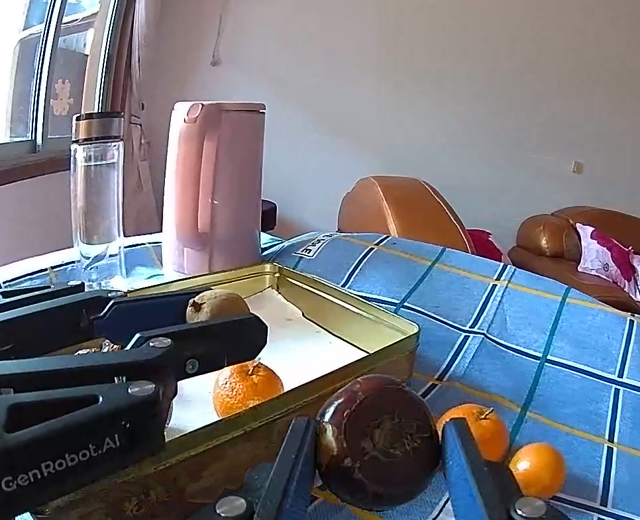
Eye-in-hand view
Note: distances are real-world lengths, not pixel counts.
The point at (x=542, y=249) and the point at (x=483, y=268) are 216 centimeters apart.
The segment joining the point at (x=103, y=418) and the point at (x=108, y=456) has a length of 1 centimeter.
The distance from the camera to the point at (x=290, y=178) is 256 centimeters.
